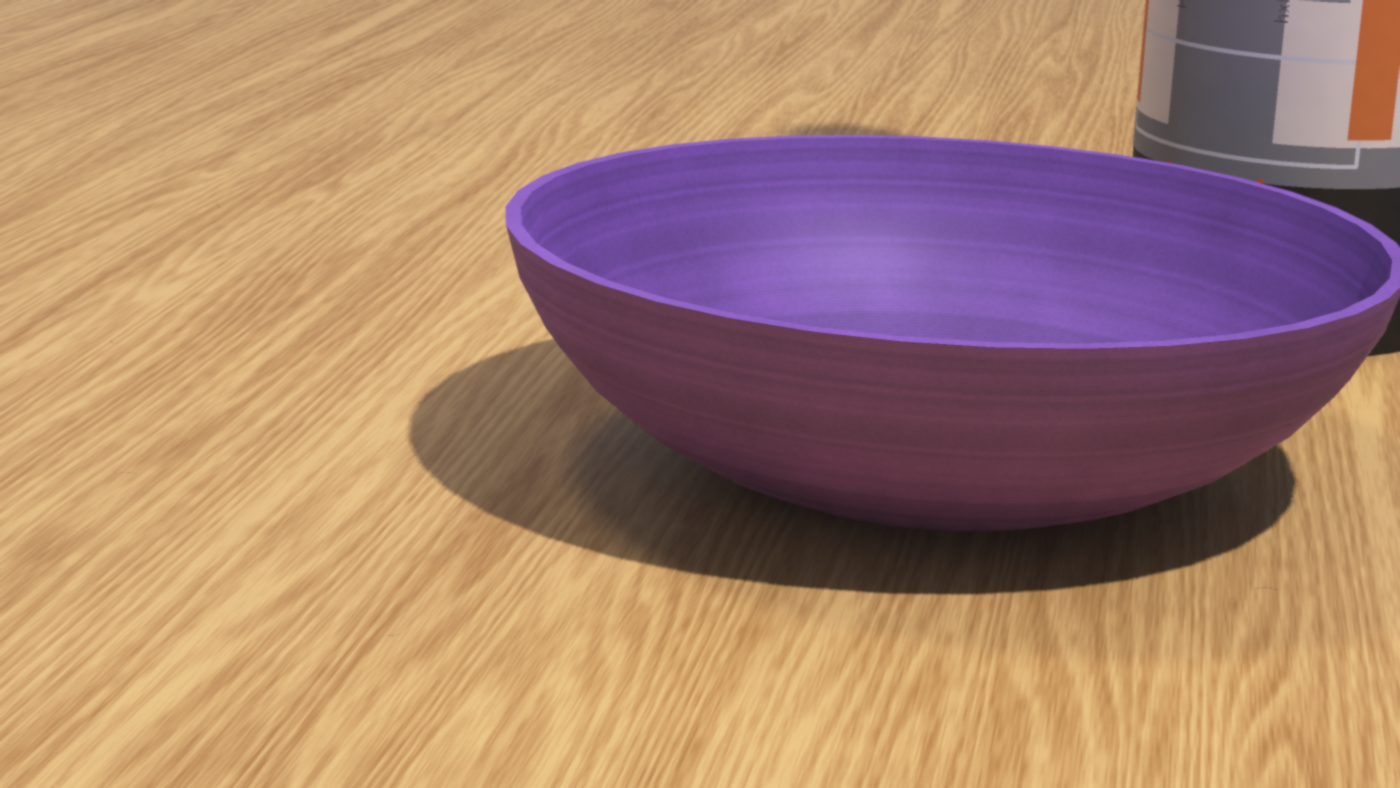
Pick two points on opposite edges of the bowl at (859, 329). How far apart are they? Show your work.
Actual size ≈ 14.9 cm
Edges: (537, 310), (1364, 359)
Apparent size = √((1364 - 537)² + (359 - 310)²) = 828 px
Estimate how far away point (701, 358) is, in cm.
45.2
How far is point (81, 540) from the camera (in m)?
0.472
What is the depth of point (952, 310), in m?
0.585
